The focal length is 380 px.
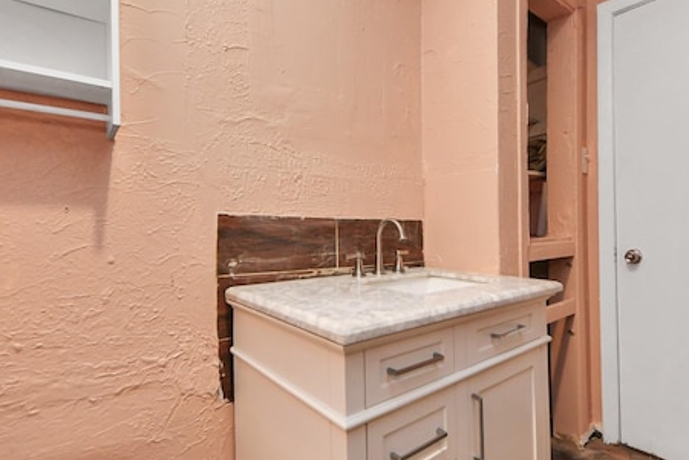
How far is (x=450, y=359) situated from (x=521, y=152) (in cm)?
101

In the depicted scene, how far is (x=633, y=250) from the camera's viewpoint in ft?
5.94

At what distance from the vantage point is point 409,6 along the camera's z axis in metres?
1.67

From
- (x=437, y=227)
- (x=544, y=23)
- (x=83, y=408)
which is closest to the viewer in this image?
(x=83, y=408)

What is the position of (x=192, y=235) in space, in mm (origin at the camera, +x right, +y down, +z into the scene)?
(-444, 11, 1133)

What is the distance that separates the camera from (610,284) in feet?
6.20

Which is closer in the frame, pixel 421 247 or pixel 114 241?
pixel 114 241

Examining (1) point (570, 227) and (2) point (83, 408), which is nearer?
(2) point (83, 408)

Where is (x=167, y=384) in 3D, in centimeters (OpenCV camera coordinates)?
(-49, 42, 110)

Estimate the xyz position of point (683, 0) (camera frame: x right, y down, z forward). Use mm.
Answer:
(1518, -1027, 1620)

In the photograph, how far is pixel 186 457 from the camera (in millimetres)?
1136

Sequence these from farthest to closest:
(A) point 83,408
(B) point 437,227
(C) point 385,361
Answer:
(B) point 437,227
(A) point 83,408
(C) point 385,361

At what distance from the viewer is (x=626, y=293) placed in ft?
6.04

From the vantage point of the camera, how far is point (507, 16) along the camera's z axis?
1484 mm

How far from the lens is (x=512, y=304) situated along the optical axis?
110 cm

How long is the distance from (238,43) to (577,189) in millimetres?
1699

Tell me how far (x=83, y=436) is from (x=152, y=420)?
0.15 meters

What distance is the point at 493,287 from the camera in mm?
1182

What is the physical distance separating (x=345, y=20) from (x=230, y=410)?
56.4 inches

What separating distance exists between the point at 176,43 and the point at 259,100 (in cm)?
28

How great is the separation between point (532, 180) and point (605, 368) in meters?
1.02

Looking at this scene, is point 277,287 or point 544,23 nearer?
point 277,287

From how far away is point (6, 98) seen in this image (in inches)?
34.7
